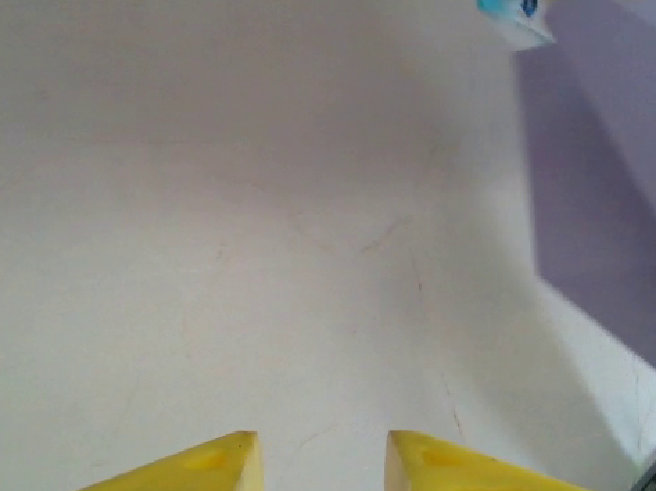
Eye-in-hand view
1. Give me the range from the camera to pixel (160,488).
2.8 inches
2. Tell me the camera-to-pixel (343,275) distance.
9.8 inches
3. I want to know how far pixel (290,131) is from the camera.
9.4 inches
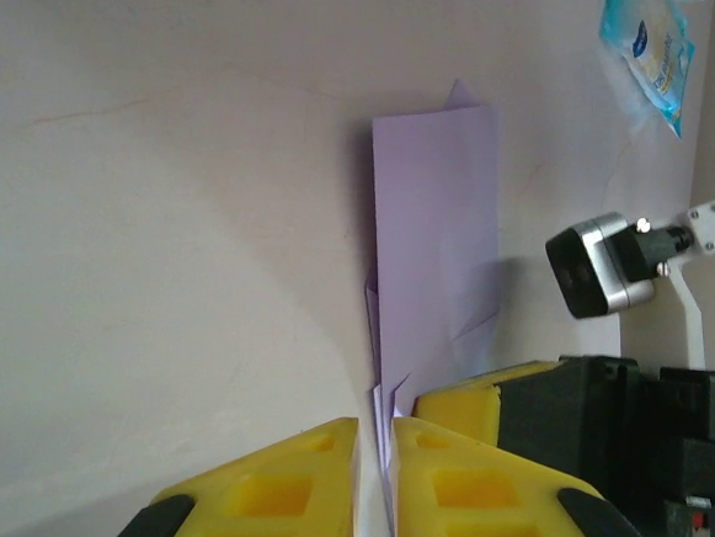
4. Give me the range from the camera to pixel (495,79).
8.8 inches
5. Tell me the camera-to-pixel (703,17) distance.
19.5 inches
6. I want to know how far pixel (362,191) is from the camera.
6.7 inches
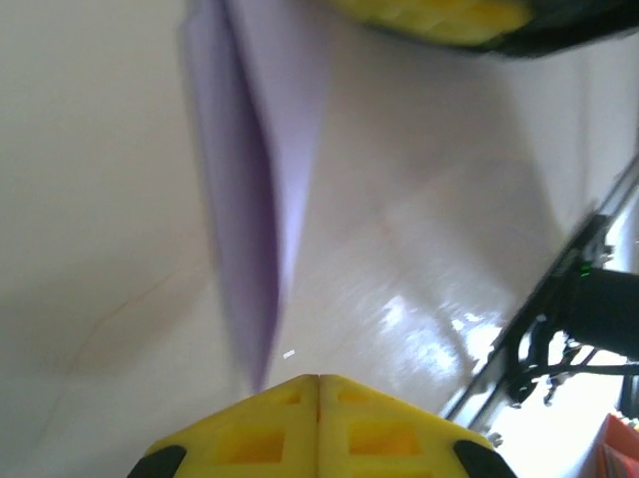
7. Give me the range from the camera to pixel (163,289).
4.1 inches
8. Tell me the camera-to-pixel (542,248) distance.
11.9 inches
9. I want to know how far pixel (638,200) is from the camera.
20.8 inches
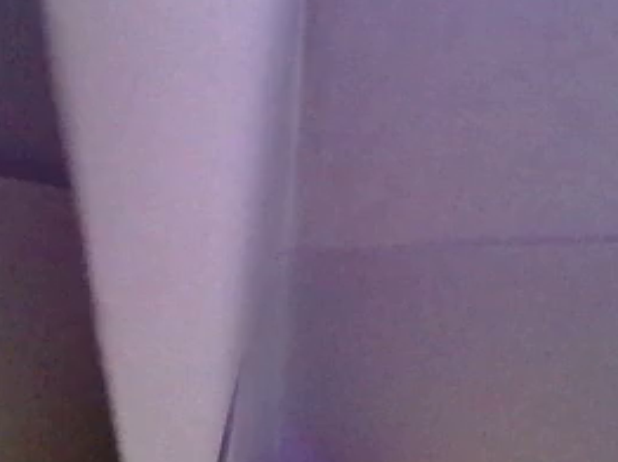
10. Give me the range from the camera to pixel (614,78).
2.8 inches
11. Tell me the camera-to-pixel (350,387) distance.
3.2 inches
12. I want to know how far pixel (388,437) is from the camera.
3.2 inches
